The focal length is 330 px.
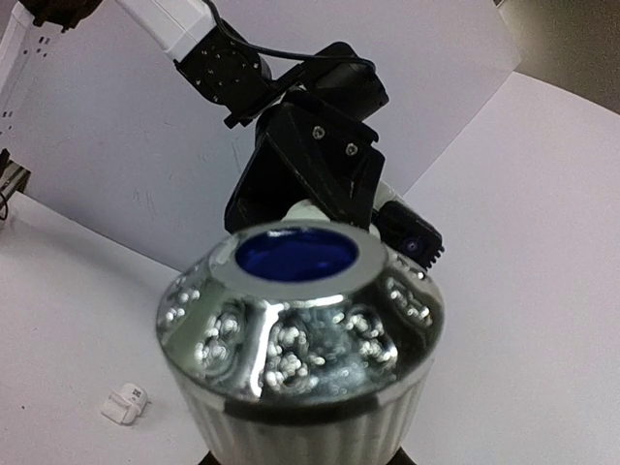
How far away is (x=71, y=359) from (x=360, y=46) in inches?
28.53

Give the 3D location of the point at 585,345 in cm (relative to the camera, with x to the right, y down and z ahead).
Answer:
(45.7, 18.1, 38.3)

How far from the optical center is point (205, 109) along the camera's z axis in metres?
0.564

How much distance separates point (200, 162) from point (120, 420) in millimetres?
471

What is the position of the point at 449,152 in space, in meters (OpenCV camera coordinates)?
(0.374, -0.204, 0.777)

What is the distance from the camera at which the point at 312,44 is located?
55.1 cm

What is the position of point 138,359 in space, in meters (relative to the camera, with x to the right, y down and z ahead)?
(-0.257, 0.198, 0.452)

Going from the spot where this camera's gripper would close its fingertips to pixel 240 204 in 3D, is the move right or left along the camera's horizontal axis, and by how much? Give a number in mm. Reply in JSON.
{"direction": "left", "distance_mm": 39}

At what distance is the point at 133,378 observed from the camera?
41.9 centimetres

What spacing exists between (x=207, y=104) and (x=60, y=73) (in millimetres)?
287

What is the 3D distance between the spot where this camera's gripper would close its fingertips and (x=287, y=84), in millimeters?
233

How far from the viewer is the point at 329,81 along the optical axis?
9.84 inches

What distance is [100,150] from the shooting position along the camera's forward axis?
0.537 meters

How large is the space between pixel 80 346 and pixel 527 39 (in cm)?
147.8

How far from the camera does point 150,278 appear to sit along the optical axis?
2.045 feet

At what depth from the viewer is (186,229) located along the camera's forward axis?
2.261 feet

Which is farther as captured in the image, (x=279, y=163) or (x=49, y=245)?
(x=49, y=245)

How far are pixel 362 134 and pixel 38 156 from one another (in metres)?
0.632

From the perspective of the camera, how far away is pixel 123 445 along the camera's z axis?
1.060 feet

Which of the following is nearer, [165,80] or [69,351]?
[69,351]

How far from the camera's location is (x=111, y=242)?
0.613 meters

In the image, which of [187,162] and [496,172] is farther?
[496,172]

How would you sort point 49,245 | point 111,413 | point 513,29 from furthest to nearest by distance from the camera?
1. point 513,29
2. point 49,245
3. point 111,413

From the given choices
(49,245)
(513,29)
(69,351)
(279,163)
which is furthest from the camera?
(513,29)

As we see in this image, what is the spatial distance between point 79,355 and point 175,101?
1.464 feet

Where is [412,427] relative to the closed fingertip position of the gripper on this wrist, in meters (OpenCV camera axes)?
(0.207, 0.321, 0.448)

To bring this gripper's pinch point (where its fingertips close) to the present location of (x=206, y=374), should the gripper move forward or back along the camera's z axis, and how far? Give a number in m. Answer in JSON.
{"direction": "back", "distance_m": 0.054}
